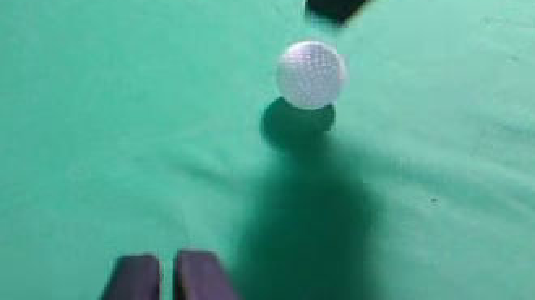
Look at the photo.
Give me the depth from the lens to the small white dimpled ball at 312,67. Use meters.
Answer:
0.452 m
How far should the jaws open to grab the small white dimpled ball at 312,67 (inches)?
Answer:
1.5 in
